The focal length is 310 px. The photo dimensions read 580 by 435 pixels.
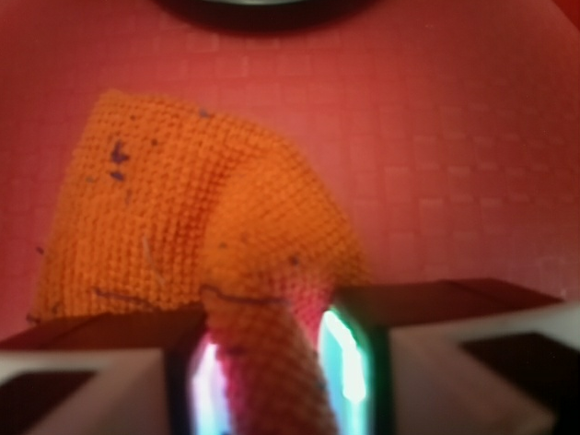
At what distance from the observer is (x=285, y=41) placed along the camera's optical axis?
83 millimetres

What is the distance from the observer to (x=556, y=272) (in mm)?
78

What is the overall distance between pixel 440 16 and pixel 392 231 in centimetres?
6.7

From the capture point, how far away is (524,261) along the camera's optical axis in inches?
3.08

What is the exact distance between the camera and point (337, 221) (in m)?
0.07

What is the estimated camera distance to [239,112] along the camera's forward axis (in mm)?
80

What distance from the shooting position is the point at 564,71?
0.09 metres

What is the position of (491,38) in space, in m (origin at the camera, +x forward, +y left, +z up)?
(0.087, -0.061, 0.054)

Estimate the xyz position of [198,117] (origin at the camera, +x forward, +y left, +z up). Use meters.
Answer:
(0.075, 0.023, 0.025)

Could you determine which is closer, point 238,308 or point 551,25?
point 238,308

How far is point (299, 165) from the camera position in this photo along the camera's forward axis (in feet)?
0.25

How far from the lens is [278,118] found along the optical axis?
8.0cm

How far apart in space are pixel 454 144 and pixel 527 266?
0.04 meters

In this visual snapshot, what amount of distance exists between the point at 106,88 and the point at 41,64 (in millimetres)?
24

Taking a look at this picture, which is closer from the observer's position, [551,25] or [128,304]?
[128,304]

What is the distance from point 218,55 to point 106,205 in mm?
50

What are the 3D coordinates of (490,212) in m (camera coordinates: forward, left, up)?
(0.080, -0.053, 0.001)

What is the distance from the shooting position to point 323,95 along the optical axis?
82mm

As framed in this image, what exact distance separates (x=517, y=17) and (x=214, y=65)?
0.10 m
